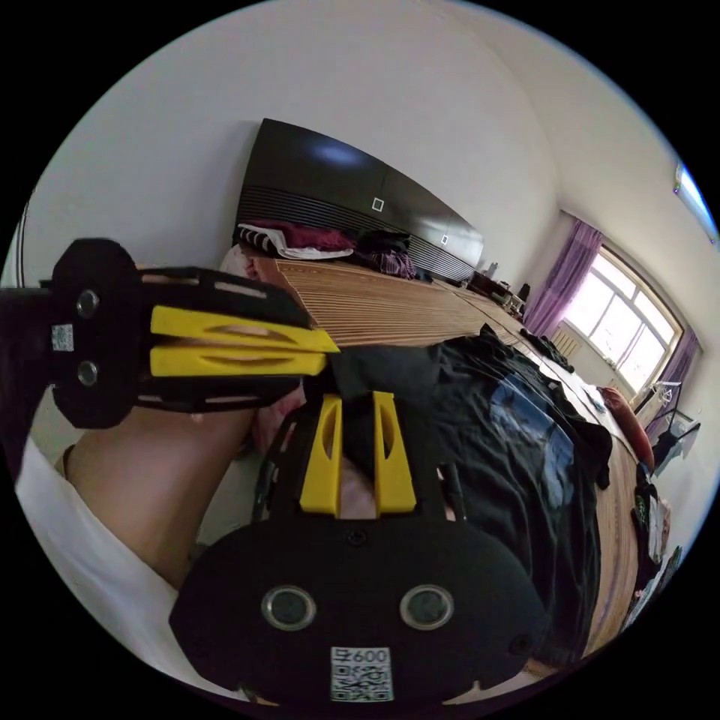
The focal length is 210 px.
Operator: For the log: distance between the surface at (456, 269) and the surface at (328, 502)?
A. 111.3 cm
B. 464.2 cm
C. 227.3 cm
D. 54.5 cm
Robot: C.
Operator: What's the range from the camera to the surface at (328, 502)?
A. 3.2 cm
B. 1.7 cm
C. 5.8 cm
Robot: C.
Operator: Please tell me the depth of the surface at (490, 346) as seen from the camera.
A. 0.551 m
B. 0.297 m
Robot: A.
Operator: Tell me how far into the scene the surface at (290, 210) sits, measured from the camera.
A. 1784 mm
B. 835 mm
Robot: B.
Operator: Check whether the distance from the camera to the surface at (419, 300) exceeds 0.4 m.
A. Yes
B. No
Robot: A.
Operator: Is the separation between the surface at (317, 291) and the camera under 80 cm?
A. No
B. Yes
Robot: B.
